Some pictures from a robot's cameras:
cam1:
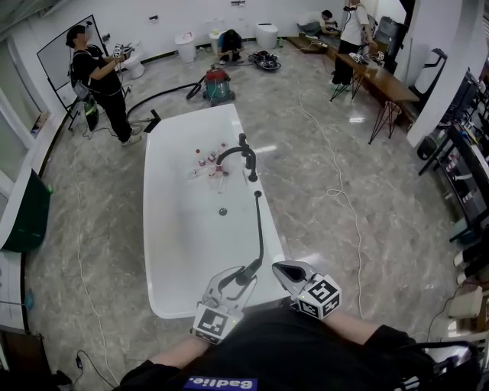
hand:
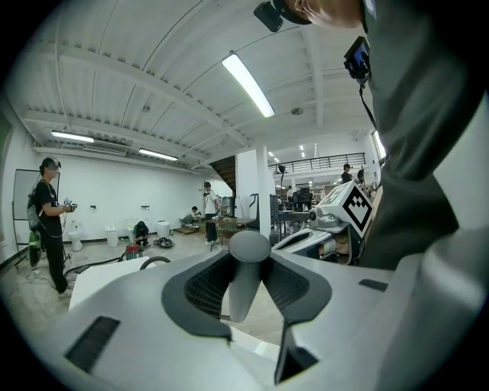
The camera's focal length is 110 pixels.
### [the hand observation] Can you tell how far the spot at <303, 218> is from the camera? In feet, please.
about 6.9 ft

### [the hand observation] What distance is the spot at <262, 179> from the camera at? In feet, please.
about 9.8 ft

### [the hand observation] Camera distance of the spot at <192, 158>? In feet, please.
about 13.8 ft

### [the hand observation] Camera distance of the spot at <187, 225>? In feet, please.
about 14.8 ft

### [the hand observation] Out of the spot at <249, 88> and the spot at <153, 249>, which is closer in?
the spot at <249, 88>

